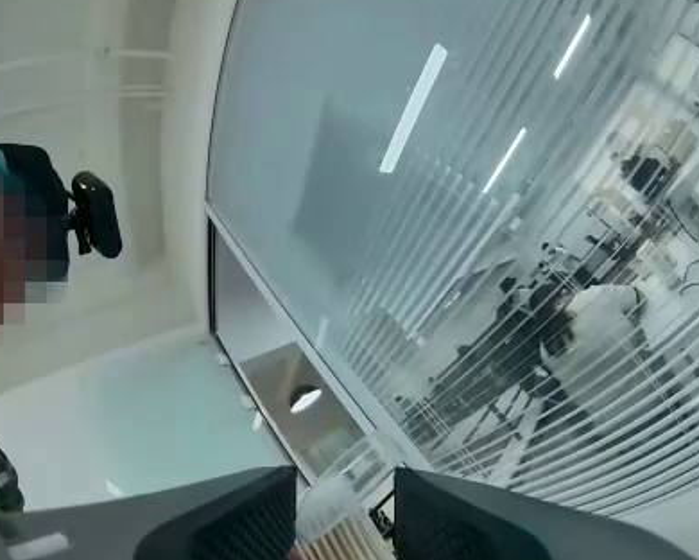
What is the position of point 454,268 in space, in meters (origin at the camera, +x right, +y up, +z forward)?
(0.169, 0.023, 0.429)

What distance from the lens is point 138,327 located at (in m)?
1.651

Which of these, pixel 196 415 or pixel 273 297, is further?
pixel 196 415

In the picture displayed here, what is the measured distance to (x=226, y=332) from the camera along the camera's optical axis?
1.605 metres

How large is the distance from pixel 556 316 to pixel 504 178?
0.203 m

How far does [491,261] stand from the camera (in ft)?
1.252

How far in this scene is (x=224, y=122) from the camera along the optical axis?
36.21 inches

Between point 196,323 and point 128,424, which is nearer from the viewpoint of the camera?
point 128,424

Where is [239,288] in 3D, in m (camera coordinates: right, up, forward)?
(-0.558, -0.028, 1.332)

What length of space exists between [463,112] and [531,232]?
0.655 feet

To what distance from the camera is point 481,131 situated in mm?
357

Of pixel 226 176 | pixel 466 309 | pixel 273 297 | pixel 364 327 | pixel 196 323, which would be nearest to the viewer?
pixel 466 309

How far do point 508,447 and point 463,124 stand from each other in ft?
1.764

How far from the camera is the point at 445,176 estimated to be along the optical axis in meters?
0.412

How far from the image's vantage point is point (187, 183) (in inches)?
52.11

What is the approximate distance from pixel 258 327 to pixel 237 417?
53.6cm

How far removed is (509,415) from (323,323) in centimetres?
49.6

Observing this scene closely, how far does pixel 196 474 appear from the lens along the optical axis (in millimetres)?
1039

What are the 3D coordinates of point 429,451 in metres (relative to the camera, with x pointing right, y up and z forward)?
(0.185, -0.381, 0.518)

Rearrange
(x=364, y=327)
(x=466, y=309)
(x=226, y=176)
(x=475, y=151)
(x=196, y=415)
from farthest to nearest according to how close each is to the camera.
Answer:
1. (x=196, y=415)
2. (x=226, y=176)
3. (x=364, y=327)
4. (x=466, y=309)
5. (x=475, y=151)

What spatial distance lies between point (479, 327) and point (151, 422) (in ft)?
5.426

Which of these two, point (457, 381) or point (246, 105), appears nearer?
point (457, 381)

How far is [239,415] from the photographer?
1.352 m
